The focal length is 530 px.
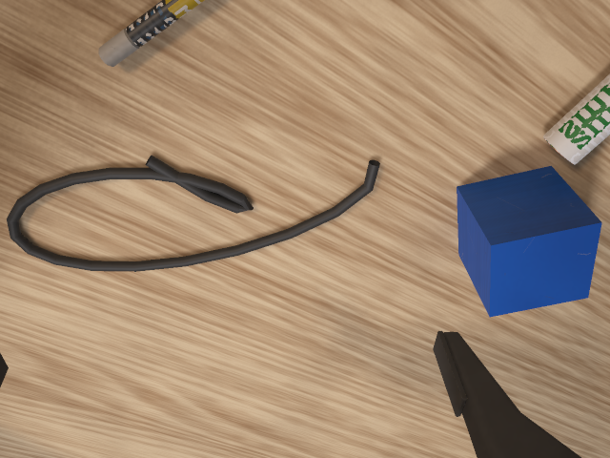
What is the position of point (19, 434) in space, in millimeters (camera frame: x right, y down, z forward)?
(-191, 137, 344)

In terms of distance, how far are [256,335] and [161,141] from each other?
5.21 inches

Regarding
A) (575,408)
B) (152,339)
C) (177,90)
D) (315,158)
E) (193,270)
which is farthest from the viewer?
(575,408)

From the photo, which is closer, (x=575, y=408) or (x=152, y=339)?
(x=152, y=339)

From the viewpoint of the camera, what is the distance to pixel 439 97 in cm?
22.4

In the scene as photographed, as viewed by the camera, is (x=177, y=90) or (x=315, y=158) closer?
(x=177, y=90)

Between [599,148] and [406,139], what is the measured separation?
0.091m

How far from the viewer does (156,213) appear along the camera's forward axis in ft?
0.807

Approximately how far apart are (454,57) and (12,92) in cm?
17.7

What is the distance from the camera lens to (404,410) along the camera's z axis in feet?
1.196

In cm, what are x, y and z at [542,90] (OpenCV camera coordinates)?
(10.0, -5.8, 22.6)

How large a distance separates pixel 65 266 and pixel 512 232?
0.211 m

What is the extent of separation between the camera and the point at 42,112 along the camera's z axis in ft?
0.691

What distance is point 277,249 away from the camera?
26.6 cm

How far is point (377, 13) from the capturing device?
0.657 ft

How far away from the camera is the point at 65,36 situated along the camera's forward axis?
0.636 feet

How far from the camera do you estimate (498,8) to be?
20.3 centimetres

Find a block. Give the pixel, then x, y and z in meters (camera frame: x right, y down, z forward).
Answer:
(526, 240), at (0.090, 0.005, 0.218)
